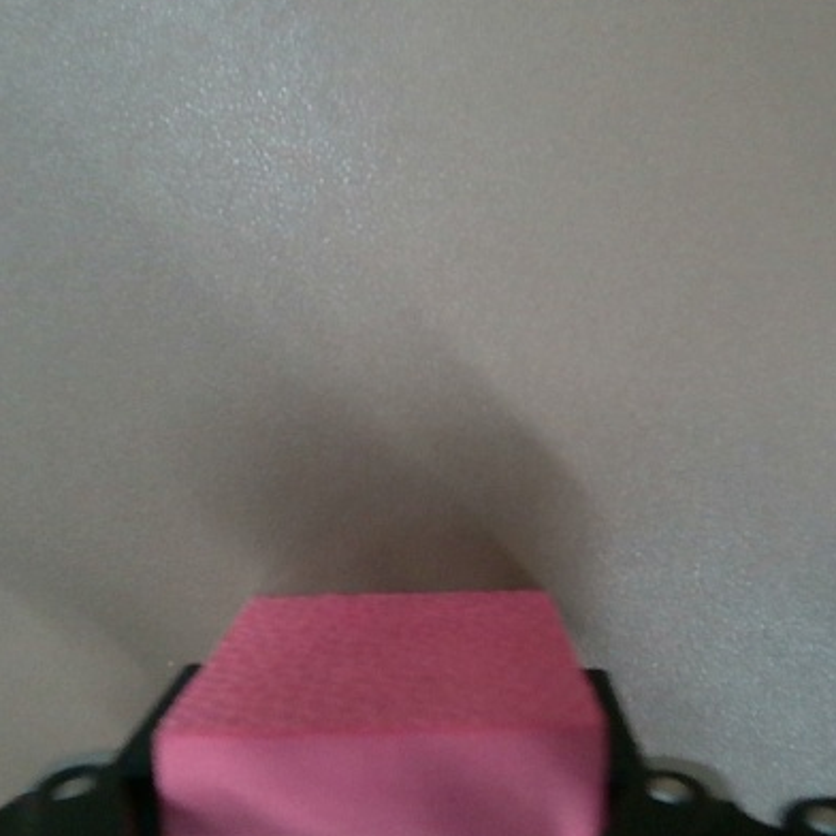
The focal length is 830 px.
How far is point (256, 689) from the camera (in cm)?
12.5
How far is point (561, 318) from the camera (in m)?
0.160
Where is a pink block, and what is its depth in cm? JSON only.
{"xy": [380, 758], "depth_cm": 11.1}
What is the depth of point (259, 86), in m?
0.155
